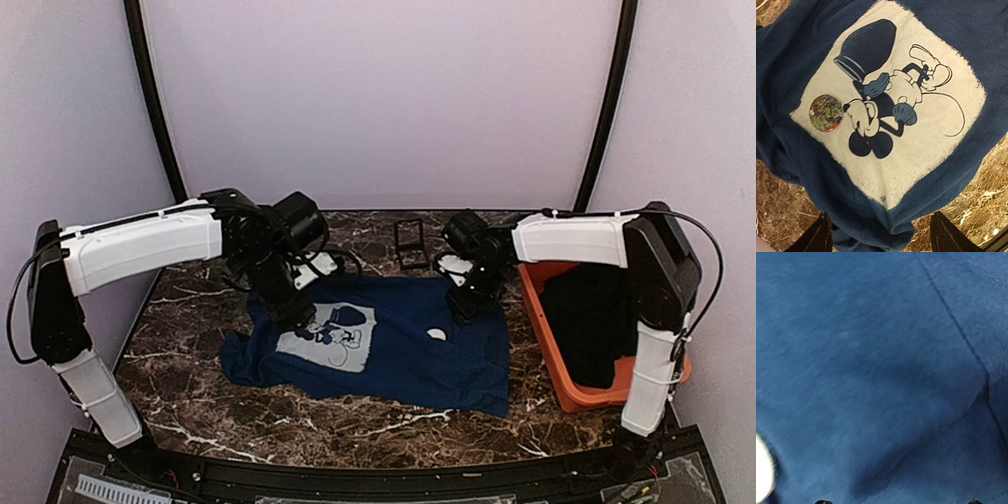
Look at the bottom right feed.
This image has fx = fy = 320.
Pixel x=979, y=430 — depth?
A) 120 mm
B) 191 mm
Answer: A
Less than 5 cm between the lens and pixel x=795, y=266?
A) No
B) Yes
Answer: A
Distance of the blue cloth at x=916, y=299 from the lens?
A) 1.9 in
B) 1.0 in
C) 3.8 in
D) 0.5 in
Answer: C
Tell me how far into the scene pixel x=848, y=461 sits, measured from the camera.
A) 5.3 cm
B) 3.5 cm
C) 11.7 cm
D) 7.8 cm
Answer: C
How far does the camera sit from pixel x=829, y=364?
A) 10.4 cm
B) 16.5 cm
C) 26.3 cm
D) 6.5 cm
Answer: A
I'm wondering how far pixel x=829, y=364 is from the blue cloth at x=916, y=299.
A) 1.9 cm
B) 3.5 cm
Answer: B
